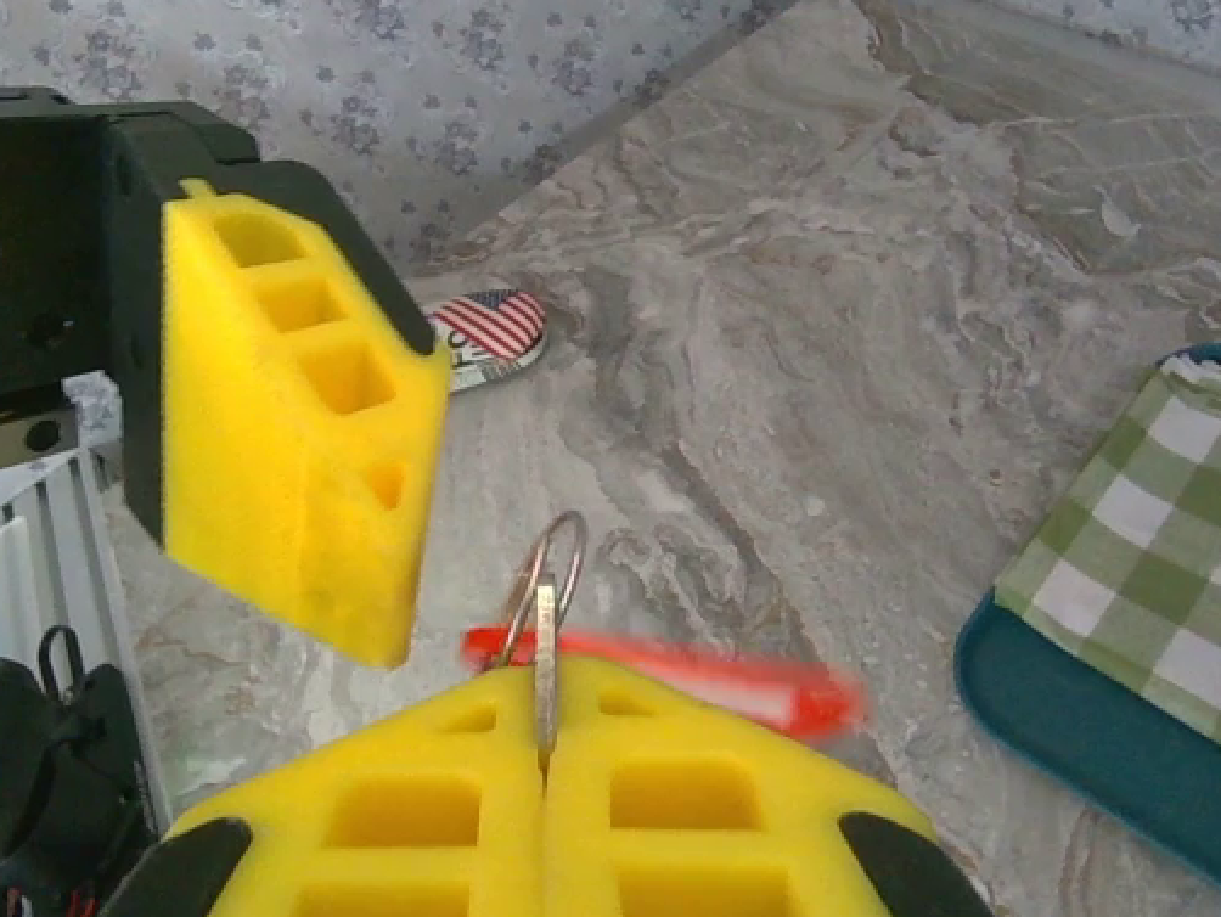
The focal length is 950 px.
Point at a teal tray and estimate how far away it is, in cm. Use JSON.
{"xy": [1039, 674], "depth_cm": 38.2}
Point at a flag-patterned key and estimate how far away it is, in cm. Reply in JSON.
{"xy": [485, 334], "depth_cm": 59.5}
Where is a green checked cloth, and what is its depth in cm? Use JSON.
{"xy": [1185, 546], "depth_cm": 39.0}
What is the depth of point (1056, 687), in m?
0.377
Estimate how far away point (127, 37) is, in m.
0.600
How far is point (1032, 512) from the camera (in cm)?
43.1
